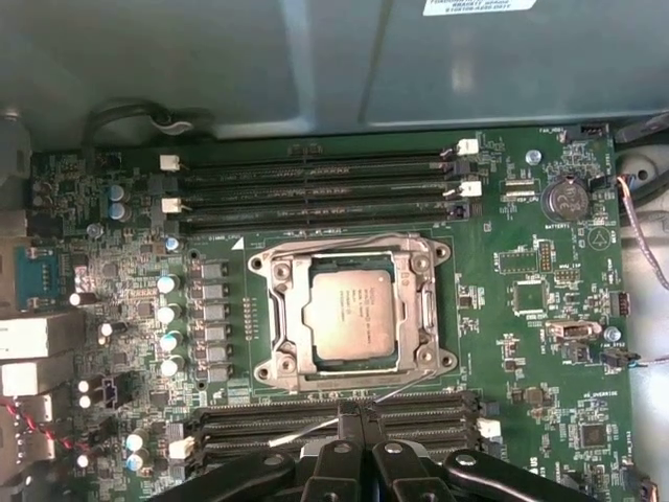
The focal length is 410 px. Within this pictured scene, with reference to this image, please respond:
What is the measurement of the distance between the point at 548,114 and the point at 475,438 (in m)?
0.165

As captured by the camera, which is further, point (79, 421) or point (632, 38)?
point (79, 421)

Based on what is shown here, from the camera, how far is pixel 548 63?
14.9cm

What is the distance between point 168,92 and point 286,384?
143mm

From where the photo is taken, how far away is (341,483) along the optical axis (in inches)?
3.42

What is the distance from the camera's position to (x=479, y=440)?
0.652 ft

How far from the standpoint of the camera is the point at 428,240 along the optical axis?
0.691ft

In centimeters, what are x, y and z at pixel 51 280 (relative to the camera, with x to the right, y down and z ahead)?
(-14.2, 1.2, 20.6)

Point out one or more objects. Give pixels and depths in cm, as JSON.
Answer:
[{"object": "thin silvery lever rod", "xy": [313, 428], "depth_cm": 20.6}, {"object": "silvery cpu cover", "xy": [281, 314], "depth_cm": 20.5}]

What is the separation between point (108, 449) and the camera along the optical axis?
8.18 inches

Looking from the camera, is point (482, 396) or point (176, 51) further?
point (482, 396)

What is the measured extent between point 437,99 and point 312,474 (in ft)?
0.502

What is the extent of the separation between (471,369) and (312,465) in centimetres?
13.3

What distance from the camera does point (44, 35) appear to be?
4.76 inches

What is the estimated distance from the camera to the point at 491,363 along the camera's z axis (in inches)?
8.35

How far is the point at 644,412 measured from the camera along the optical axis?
0.741 ft

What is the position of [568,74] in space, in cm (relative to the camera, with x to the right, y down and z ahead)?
(9.1, -7.1, 16.0)

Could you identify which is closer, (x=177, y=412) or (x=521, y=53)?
(x=521, y=53)
